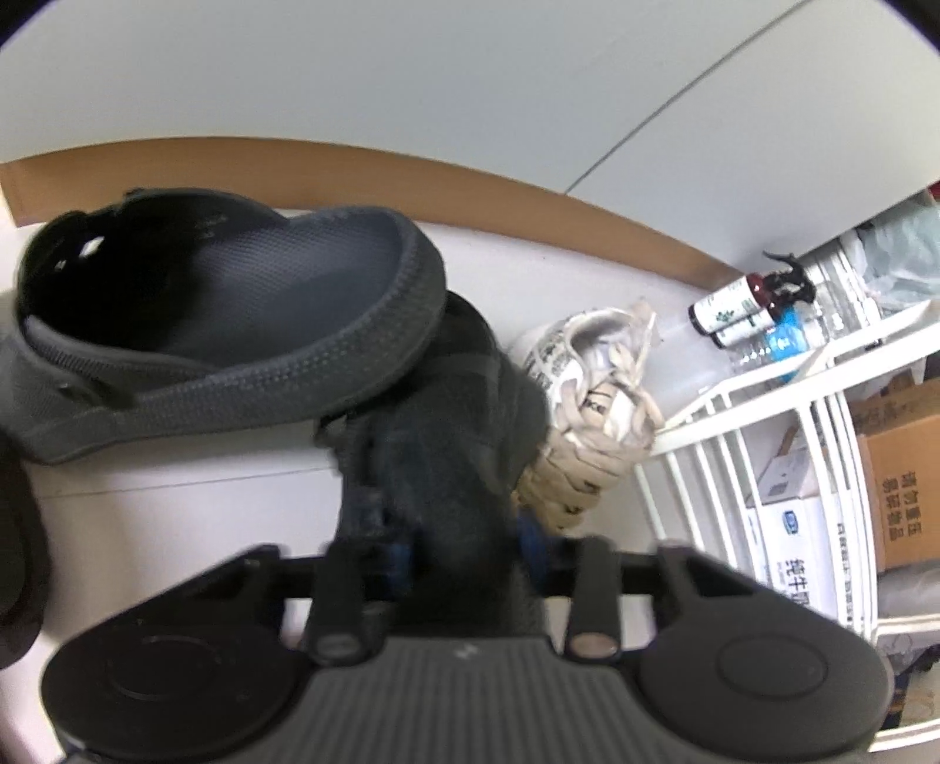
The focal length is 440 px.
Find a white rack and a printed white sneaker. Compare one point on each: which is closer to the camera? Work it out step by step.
White rack: pixel (804, 401), depth ≈ 31.1 cm
Printed white sneaker: pixel (588, 359), depth ≈ 36.1 cm
Depths: 31.1 < 36.1
Answer: white rack
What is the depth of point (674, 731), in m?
0.042
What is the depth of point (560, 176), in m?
0.329
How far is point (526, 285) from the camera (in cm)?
47.4
